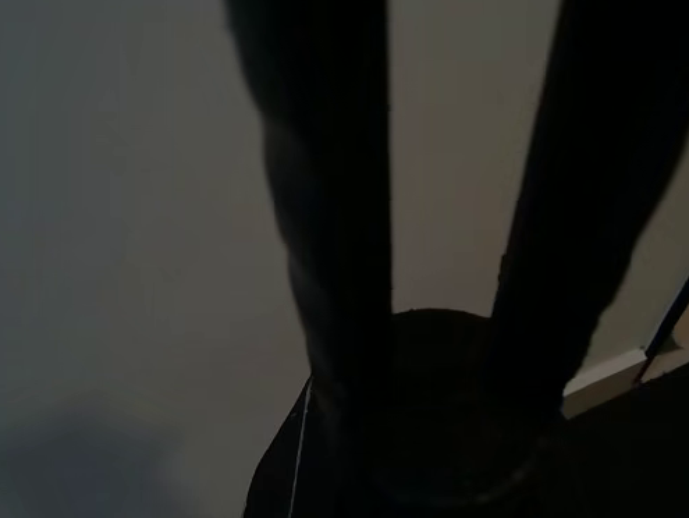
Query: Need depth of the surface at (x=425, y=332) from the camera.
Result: Close to 0.070 m.
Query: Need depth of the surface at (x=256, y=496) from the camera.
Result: Close to 0.072 m.
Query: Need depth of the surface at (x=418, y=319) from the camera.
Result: Close to 0.072 m.
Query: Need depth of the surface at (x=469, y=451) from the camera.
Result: Close to 0.060 m.
